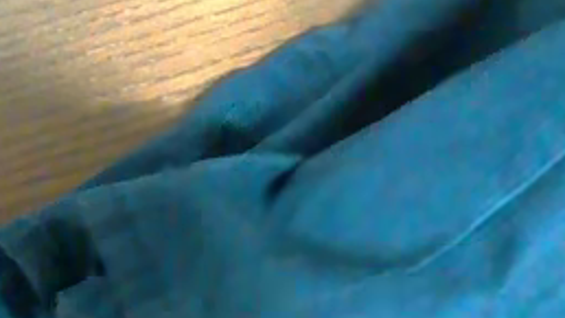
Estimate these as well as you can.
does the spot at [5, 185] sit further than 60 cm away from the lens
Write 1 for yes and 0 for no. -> 0
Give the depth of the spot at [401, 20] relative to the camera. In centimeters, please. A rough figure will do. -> Roughly 29 cm.
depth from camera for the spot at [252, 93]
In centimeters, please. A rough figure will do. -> Roughly 27 cm.
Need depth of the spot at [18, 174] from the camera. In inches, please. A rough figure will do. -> Roughly 10 in.
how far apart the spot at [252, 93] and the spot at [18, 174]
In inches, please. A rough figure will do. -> Roughly 4 in.
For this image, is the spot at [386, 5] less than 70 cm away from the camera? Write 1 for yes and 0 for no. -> 1
